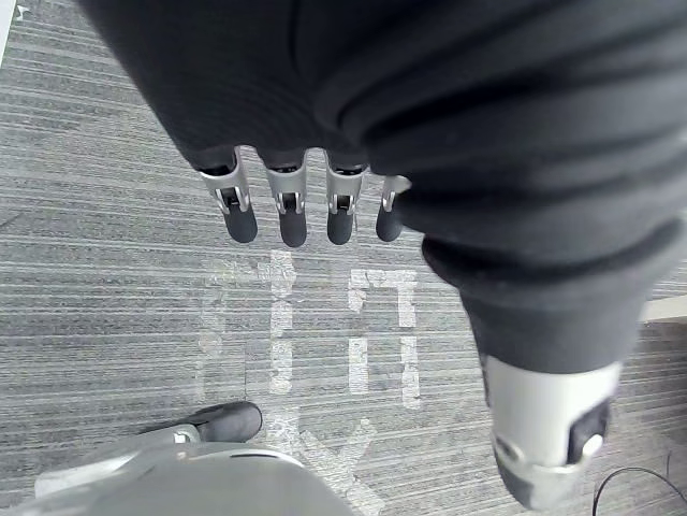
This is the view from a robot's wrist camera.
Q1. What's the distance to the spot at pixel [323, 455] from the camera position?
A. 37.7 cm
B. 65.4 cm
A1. B.

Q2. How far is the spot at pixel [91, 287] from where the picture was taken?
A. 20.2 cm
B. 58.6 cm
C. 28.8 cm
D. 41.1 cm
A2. B.

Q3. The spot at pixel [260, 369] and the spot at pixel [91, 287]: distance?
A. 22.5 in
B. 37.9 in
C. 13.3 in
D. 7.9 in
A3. C.

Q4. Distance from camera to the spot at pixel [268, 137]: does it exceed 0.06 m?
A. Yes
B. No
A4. A.

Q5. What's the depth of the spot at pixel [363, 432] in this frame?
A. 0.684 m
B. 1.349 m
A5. A.

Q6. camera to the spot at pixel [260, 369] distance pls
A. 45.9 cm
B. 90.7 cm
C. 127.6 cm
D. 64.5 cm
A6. D.

